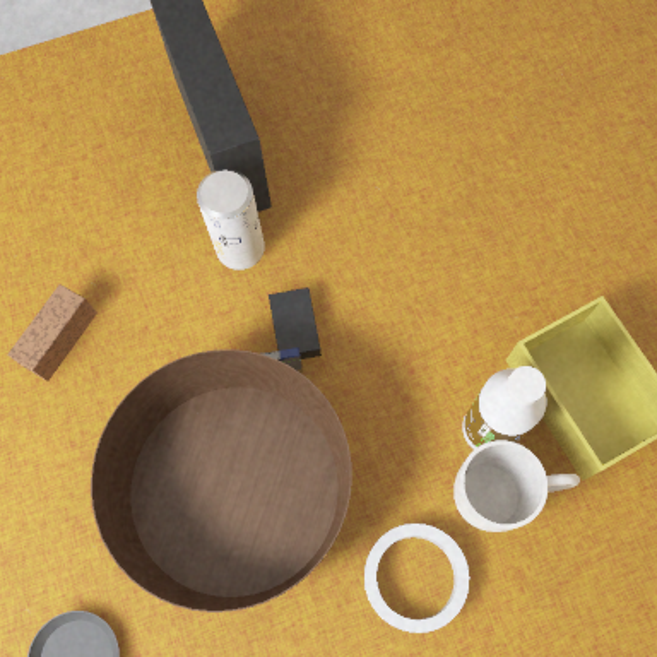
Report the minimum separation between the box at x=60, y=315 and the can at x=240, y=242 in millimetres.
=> About 142 mm.
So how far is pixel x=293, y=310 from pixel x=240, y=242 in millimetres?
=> About 90 mm.
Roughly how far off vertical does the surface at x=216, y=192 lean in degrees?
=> About 90 degrees.
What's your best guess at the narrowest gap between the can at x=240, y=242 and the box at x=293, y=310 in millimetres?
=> About 45 mm.
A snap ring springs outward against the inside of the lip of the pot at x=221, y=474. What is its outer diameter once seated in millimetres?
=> About 230 mm.
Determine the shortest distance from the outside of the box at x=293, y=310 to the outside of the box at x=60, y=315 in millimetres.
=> About 185 mm.
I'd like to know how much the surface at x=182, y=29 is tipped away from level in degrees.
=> About 0 degrees.
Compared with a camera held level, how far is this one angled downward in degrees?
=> About 72 degrees.
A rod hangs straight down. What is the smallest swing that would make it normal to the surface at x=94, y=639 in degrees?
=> About 1 degree.
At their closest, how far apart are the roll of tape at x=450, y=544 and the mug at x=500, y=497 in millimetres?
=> About 22 mm.
